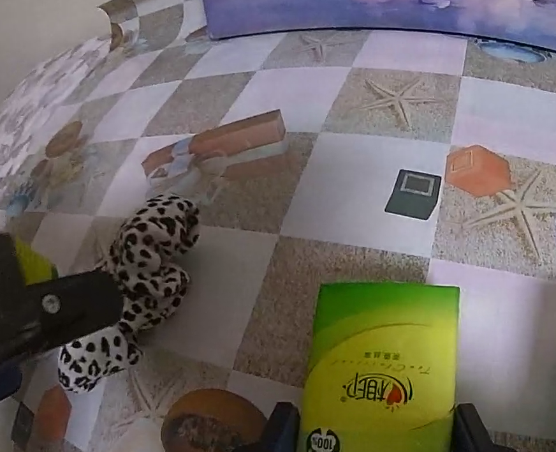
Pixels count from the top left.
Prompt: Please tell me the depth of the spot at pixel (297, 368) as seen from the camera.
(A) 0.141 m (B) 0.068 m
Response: (A)

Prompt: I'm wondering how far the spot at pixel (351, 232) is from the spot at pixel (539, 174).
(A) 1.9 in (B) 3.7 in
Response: (B)

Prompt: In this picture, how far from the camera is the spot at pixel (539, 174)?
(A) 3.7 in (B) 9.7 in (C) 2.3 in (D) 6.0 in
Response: (D)

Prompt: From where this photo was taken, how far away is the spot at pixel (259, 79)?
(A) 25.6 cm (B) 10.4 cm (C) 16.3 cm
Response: (A)

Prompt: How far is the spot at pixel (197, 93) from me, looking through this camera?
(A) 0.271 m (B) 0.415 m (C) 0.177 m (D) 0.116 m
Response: (A)

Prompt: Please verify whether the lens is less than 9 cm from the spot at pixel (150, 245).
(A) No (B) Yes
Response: (A)

